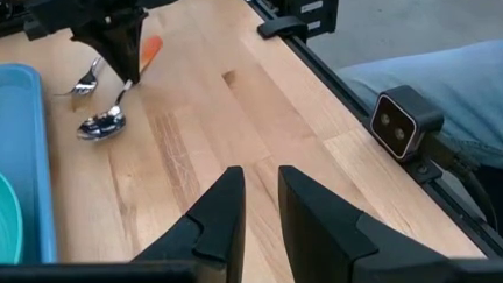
**Question:** The spoon @ (104, 125), left of the hand or right of it?
**Answer:** left

**Question:** What's the camera depth reading for the spoon @ (104, 125)? In cm, please.
**Answer:** 37.9

